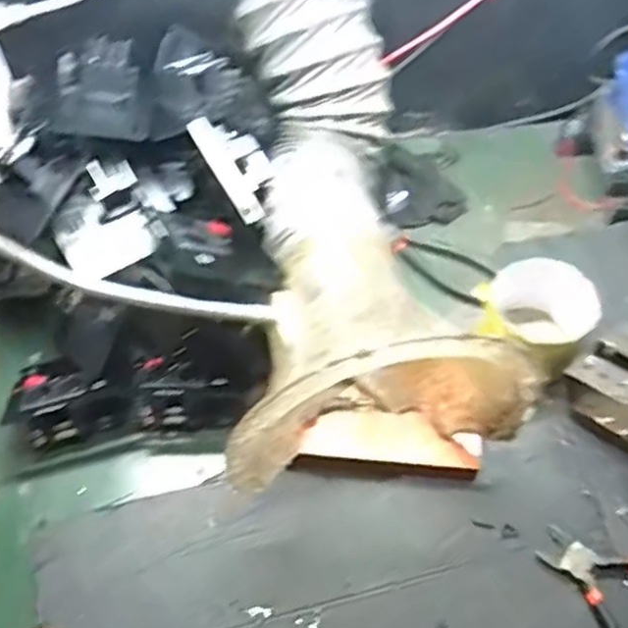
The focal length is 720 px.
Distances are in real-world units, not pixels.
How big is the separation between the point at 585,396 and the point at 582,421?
2.0 cm

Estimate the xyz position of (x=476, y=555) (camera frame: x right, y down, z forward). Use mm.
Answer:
(120, 179, 521)

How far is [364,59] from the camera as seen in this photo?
0.617 m

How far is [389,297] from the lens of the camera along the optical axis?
48.6 centimetres

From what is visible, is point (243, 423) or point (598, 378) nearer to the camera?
point (243, 423)

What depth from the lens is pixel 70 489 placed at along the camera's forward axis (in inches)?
22.14

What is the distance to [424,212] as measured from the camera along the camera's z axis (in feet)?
2.275

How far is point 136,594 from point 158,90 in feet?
1.235

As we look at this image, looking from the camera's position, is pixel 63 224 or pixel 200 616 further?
pixel 63 224

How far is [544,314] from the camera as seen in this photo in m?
0.647

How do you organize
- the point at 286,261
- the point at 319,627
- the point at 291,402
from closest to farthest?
the point at 291,402, the point at 319,627, the point at 286,261

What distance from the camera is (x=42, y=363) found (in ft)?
2.009

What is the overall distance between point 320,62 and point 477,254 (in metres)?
0.228

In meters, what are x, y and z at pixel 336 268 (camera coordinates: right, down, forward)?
(0.016, -0.033, 0.520)

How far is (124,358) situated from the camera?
0.568 metres

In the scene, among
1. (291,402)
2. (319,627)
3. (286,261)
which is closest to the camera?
(291,402)

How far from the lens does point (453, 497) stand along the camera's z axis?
0.546 meters

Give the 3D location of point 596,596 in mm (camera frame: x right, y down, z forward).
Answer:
(199, 200, 499)

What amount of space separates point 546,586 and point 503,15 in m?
0.538

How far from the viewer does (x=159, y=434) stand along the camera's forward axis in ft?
1.882

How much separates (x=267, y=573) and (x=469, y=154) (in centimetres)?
47.0

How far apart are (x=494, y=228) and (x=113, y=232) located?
0.363 metres
